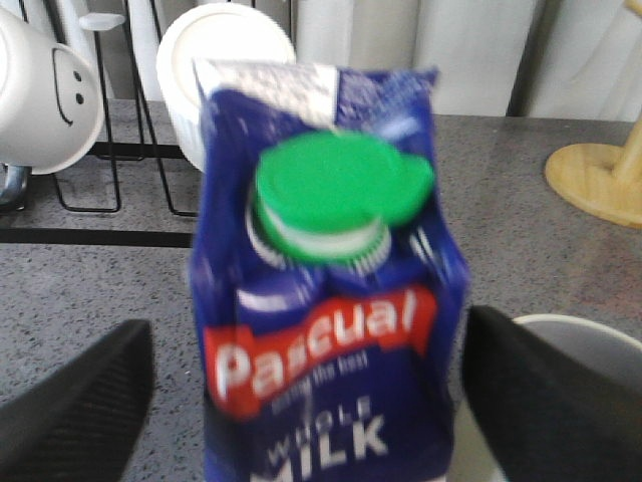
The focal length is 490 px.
Which direction, left or right as seen in the image, should the cup be nudged to get it farther from the green cap at pixel (333, 190)? -> Left.
Reading the photo as a north-up map, which of the cup or the green cap at pixel (333, 190) would you reach first when walking in from its northern edge? -> The cup.
Drawing a vertical line through the green cap at pixel (333, 190), how many of the cup and the green cap at pixel (333, 190) lie strictly to its right in the picture: none or one? -> None.
To get the cup sharp after focusing on the green cap at pixel (333, 190), would the focus have to move closer in? -> No.
Reading the photo as a north-up map, which of the cup or the green cap at pixel (333, 190) would you reach first when walking in from its southern edge? -> The green cap.
